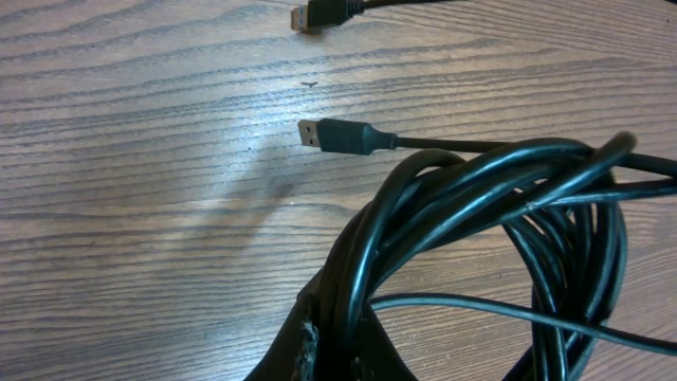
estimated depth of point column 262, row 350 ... 217 mm
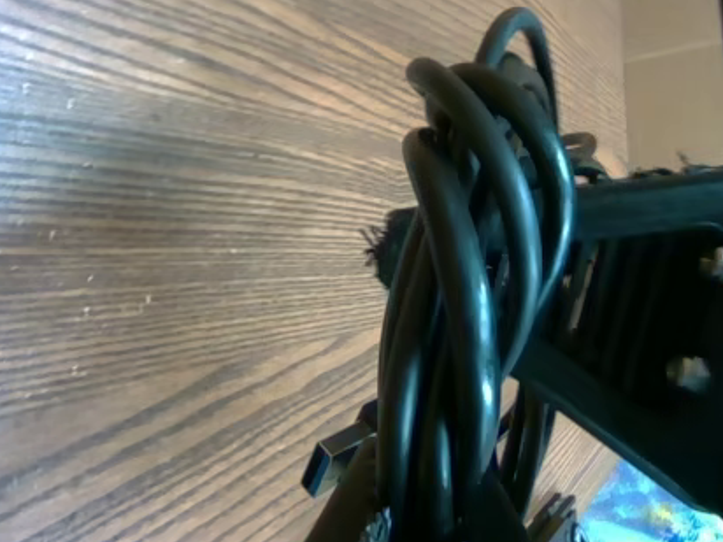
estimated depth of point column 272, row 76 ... 266 mm
